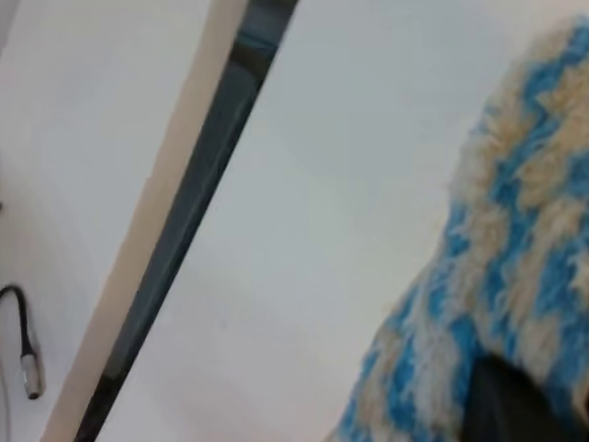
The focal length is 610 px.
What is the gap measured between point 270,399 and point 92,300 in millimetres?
215

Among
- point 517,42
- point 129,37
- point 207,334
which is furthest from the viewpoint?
point 129,37

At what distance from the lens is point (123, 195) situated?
496 millimetres

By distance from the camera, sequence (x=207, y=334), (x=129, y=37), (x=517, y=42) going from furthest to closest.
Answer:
(x=129, y=37) → (x=207, y=334) → (x=517, y=42)

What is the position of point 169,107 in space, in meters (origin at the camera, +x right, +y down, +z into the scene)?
(-0.097, -0.087, 0.479)

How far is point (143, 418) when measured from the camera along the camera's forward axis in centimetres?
41.0

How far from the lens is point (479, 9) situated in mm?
317

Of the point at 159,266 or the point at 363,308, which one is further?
the point at 159,266

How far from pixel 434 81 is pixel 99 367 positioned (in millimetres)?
350

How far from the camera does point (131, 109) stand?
519 mm

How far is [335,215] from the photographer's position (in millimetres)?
344

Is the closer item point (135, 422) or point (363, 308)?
point (363, 308)

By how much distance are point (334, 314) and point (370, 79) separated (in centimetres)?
13.4

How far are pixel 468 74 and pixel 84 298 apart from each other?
347 millimetres

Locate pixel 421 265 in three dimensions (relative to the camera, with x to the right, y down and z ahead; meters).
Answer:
(0.061, 0.021, 0.300)

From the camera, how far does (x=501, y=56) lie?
0.30 m

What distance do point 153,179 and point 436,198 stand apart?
25.1 cm

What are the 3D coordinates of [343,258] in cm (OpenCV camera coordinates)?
(2.6, 2.0, 33.2)

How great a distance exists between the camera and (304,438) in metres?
0.32

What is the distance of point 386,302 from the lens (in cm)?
30.7

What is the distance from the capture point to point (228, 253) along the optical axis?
0.39 m

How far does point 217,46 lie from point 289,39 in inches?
3.58
